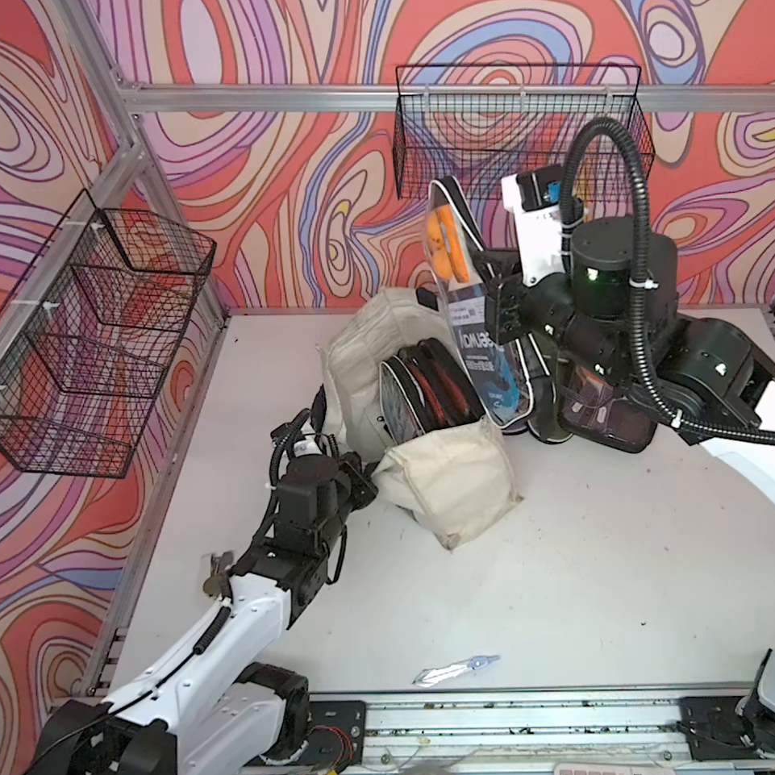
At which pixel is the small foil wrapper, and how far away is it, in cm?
(432, 675), 79.2 cm
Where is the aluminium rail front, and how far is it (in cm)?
(664, 720), 77.7 cm
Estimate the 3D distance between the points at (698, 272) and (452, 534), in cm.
73.1
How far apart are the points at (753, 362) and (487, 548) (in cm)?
59.3
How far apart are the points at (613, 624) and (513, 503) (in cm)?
22.1
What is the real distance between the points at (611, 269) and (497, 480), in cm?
50.9
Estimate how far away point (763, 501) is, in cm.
44.7
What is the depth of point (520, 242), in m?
0.49
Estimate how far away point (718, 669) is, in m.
0.81
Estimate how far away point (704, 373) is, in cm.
40.5
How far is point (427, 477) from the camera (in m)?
0.79
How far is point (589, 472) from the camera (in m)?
1.00
